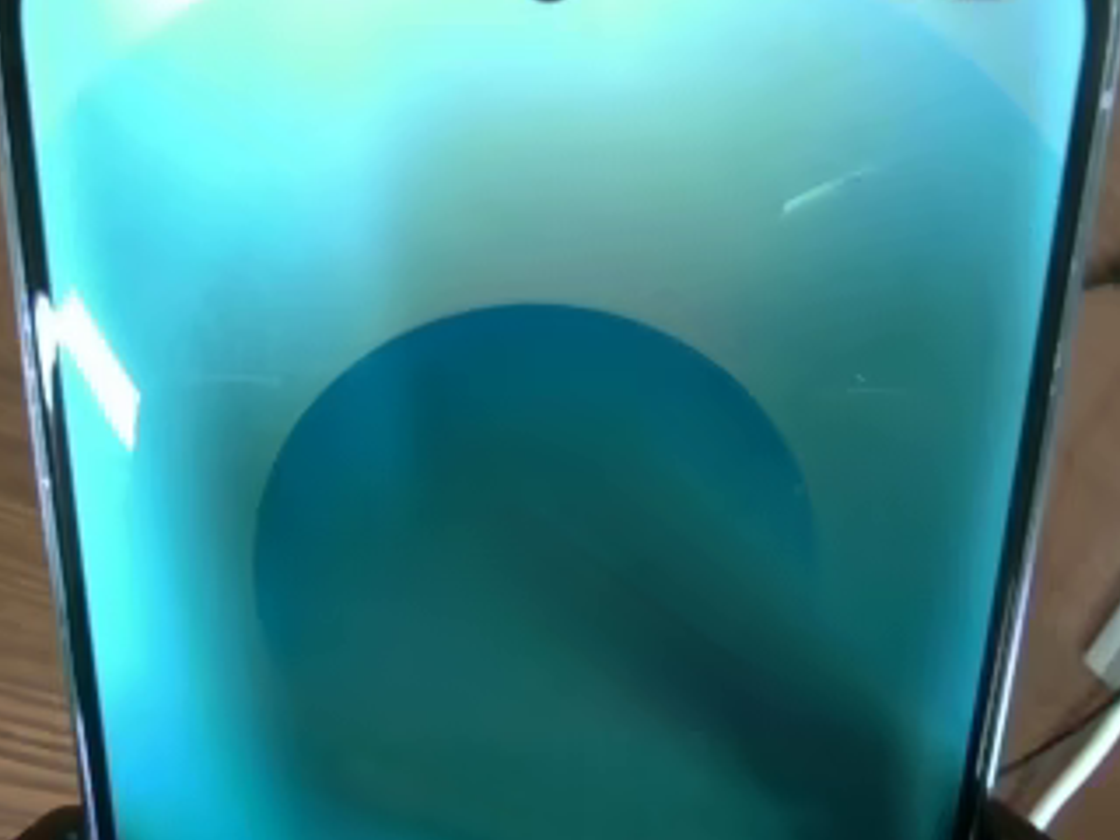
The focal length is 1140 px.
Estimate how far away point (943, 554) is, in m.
0.081
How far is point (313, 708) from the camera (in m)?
0.085
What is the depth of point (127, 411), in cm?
7.8
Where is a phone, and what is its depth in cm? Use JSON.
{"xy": [551, 169], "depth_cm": 7.3}
